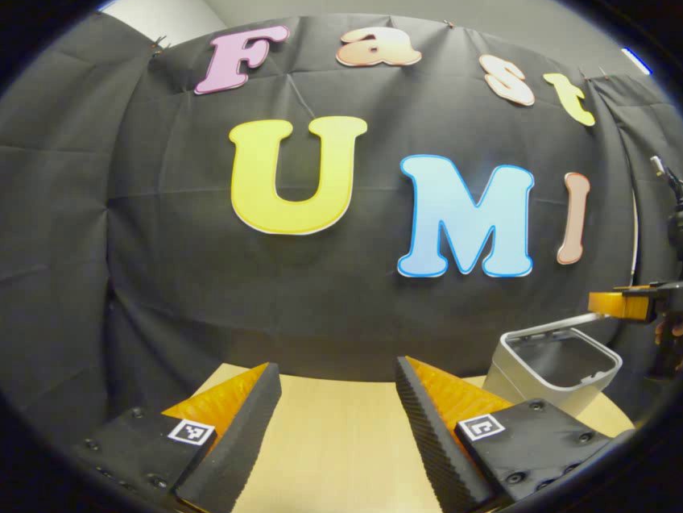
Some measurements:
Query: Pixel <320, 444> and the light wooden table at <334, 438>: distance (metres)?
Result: 0.036
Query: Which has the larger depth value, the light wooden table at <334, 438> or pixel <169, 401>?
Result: pixel <169, 401>
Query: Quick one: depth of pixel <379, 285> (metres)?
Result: 0.622
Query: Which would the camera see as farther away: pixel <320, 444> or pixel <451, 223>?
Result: pixel <451, 223>
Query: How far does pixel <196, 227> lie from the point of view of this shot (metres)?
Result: 0.634
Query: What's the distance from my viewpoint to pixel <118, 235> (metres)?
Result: 0.657
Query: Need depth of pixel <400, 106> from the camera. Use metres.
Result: 0.573
